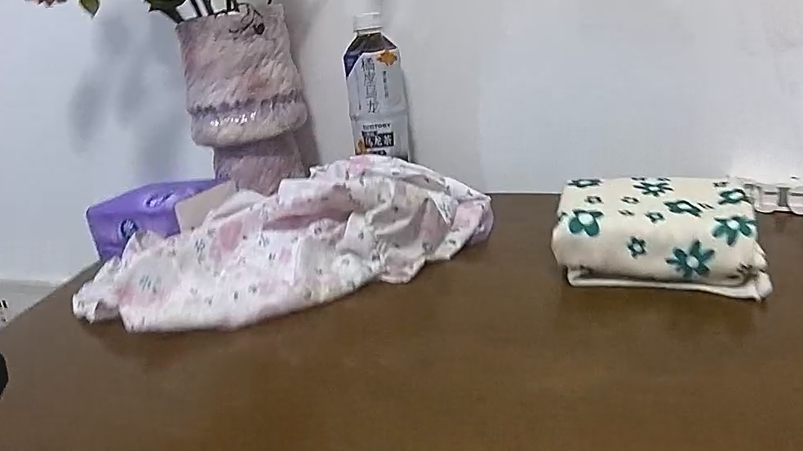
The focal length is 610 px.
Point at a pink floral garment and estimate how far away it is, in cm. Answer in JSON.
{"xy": [288, 248], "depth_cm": 50.1}
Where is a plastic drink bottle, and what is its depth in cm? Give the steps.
Position in the image: (375, 97)
Edges: (346, 91), (406, 83)
Size in pixels = sqrt((406 - 346)**2 + (91 - 83)**2) = 61 px
Actual size ~ 6.4 cm
Distance = focal length * actual size / size in pixels = 610 * 6.4 / 61 = 64.0 cm
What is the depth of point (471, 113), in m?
0.652
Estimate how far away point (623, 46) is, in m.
0.553
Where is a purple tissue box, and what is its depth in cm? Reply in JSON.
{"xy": [145, 215], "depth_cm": 55.7}
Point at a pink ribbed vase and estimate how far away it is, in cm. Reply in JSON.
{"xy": [247, 105], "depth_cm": 61.8}
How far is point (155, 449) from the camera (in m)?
0.336
